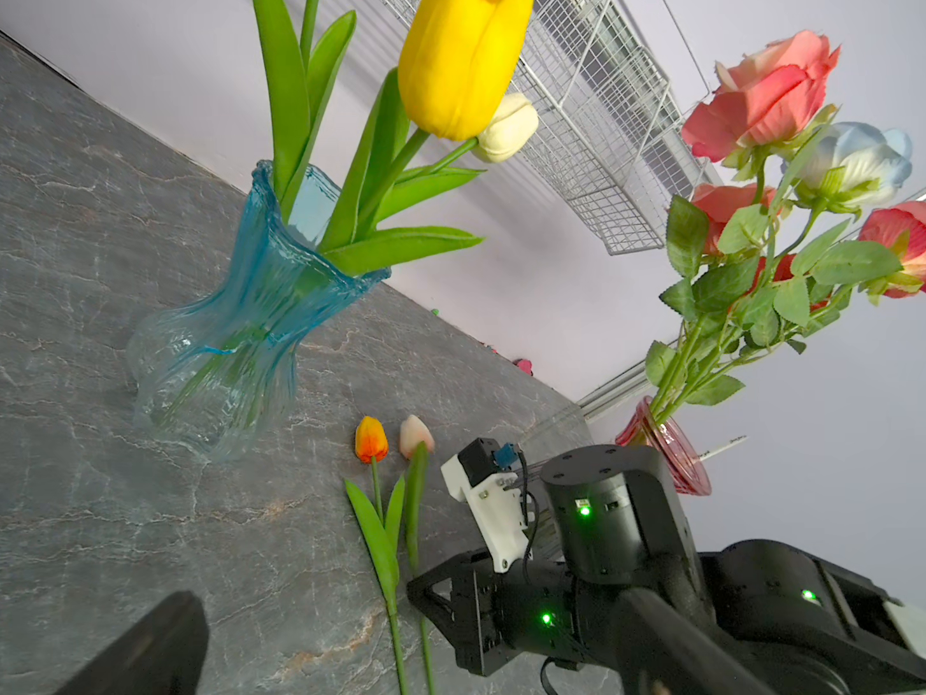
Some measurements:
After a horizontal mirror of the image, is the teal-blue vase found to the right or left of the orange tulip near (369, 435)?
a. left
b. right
b. right
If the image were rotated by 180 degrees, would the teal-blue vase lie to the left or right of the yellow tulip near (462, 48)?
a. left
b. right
b. right
